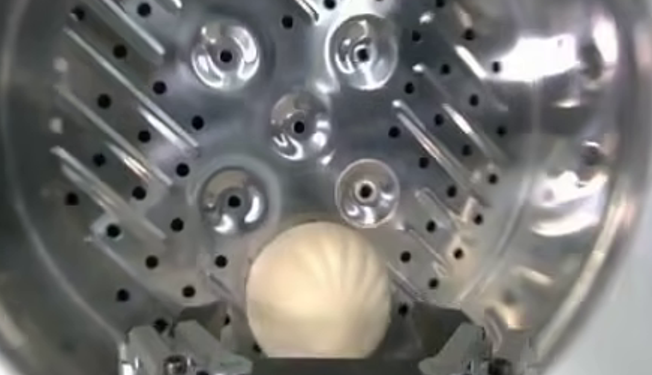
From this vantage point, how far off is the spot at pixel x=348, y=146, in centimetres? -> 27.8
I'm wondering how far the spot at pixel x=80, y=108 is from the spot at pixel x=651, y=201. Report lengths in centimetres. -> 54.8
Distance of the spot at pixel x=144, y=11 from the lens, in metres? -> 0.240
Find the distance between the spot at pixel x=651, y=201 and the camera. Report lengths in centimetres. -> 52.8
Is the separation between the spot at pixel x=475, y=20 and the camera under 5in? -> No
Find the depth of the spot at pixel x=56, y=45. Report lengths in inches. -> 8.9
